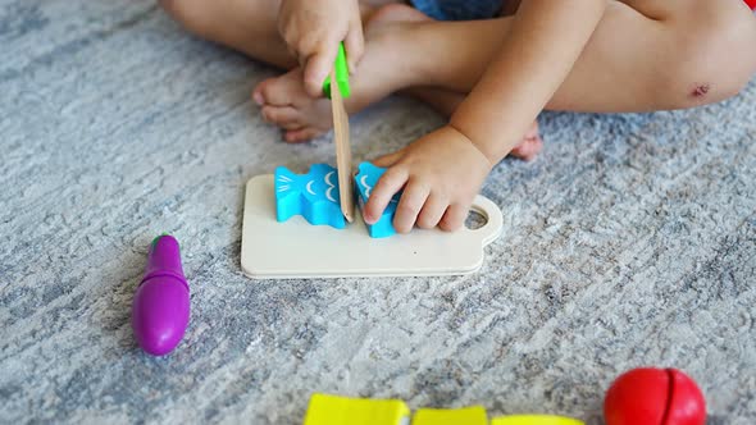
Ignore everything else; how wide is the purple toy eggplant? In centimetres, please.
Answer: around 3.2 centimeters
Length of the blue wooden toy piece seen at column 364, row 193 (longest side)? In centimetres, please.
Answer: around 5.0 centimeters
Roughly how long would you say the white toy cutting board is? In centimetres, please.
Answer: around 15.9 centimeters
Estimate how far from the lens the purple toy eggplant is. In centimetres, please.
Answer: around 75.7 centimeters
